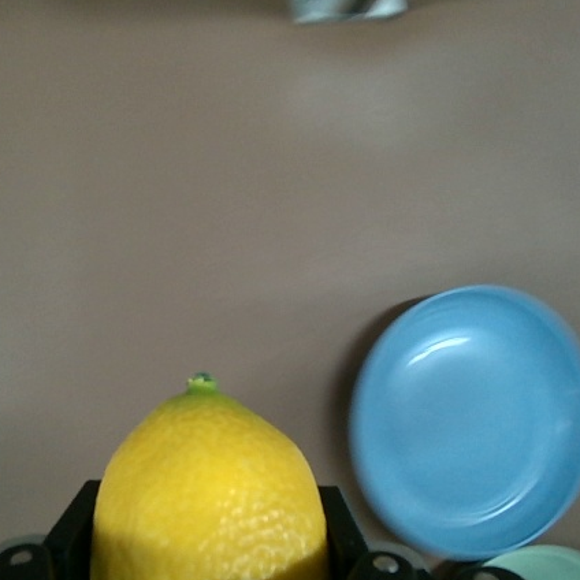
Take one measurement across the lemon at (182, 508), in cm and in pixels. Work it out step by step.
True size ≈ 5.3 cm
Edge pixels: (95, 508), (323, 508)
Apparent size = 323 - 95 = 228 px
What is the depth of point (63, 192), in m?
0.35
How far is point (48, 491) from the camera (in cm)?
33.9
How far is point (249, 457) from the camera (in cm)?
11.8
